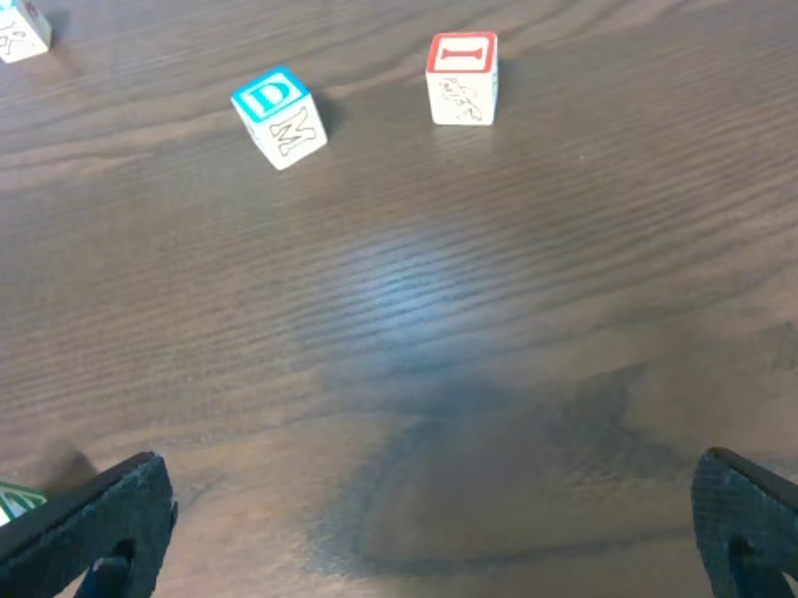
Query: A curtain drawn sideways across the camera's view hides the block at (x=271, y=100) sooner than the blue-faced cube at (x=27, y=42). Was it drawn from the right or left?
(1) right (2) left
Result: 1
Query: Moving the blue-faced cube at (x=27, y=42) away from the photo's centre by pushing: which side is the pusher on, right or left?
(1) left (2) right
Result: 2
